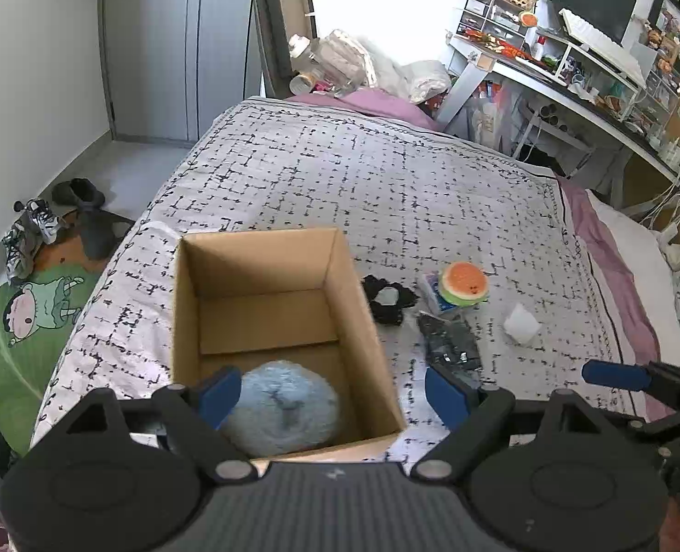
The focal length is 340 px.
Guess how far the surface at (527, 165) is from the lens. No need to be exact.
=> 0.72 m
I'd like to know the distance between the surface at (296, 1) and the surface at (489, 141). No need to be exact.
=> 0.78 m
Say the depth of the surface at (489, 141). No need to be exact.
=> 1.01 m
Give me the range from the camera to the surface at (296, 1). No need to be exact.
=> 0.82 m
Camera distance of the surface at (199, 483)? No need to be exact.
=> 0.05 m
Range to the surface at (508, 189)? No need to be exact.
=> 0.62 m
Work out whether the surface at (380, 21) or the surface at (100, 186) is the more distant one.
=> The surface at (100, 186)
